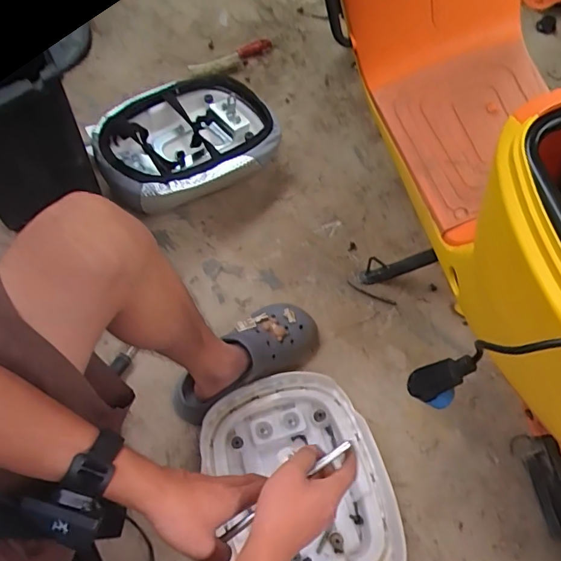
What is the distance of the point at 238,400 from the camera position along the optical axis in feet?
2.561

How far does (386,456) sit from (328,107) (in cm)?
76.3

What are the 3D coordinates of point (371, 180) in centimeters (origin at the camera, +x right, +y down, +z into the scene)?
(19.7, -21.7, 102.7)

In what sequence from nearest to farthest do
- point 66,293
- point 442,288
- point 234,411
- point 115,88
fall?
point 66,293 → point 234,411 → point 442,288 → point 115,88

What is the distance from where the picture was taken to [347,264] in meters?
0.922

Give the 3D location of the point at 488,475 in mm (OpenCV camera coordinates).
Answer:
(342, 320, 777)

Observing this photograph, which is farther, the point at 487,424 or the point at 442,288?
the point at 442,288

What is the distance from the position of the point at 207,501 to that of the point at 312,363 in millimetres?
416

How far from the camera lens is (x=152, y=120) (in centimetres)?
93.8

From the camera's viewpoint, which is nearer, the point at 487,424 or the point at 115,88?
the point at 487,424

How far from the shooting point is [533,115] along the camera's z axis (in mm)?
400

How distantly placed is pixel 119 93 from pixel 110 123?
26.8 centimetres

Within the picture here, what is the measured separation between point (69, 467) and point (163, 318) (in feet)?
0.622

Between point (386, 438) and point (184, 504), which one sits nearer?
point (184, 504)

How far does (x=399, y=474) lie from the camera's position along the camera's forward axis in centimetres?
77.2

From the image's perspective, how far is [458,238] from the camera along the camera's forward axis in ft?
2.270

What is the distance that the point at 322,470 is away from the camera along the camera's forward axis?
492 millimetres

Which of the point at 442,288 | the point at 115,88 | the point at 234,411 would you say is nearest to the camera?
the point at 234,411

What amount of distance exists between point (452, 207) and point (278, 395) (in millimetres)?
410

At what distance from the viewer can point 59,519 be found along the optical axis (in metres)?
0.405

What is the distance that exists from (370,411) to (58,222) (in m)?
0.590

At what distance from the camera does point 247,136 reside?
2.983 ft

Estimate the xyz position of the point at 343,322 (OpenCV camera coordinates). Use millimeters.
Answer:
(116, 77, 871)
